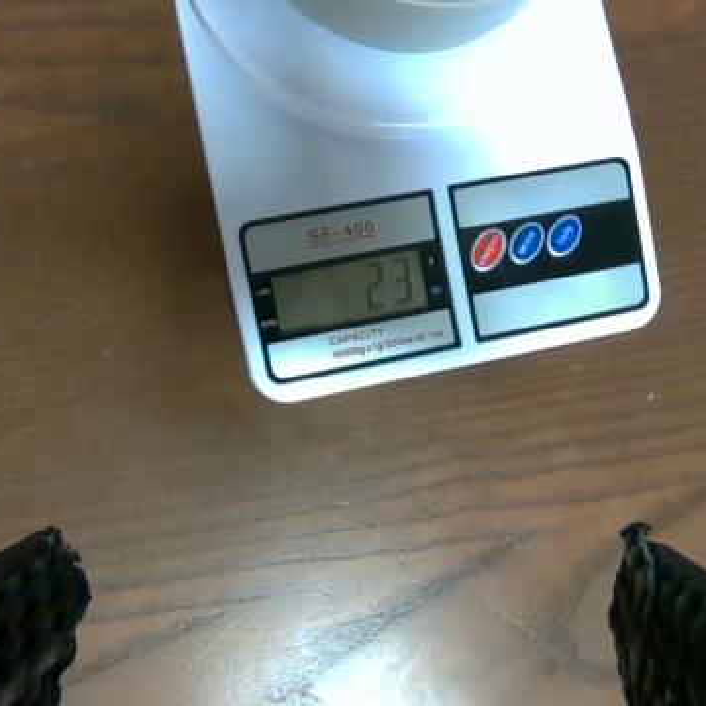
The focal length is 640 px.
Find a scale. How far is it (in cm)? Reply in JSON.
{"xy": [424, 173], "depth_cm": 21.9}
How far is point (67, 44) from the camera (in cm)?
23.2
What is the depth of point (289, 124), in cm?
21.4
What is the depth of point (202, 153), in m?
0.234
